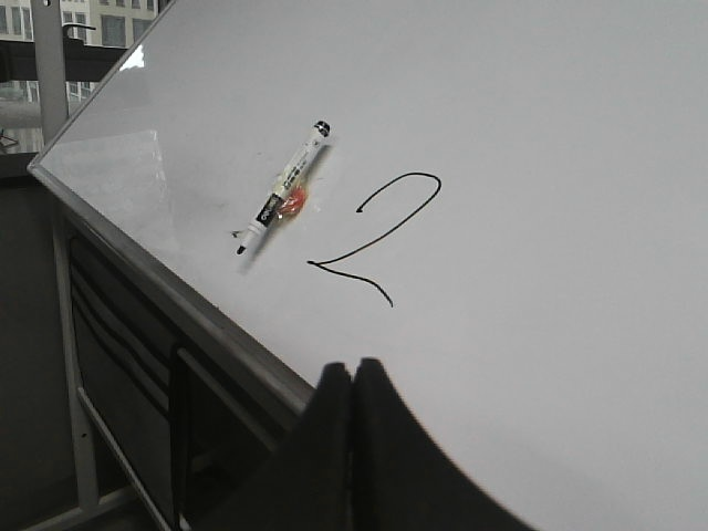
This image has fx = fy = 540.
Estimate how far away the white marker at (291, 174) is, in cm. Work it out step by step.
Physical size ≈ 13.8 cm
Edge pixels: (239, 254), (325, 123)
Apparent size = √((325 - 239)² + (254 - 123)²) = 157 px
Depth = focal length × physical size / apparent size = 540 × 13.8 / 157 = 47.5 cm
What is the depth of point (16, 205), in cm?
91.8
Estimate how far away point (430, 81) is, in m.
0.468
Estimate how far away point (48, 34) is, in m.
0.776
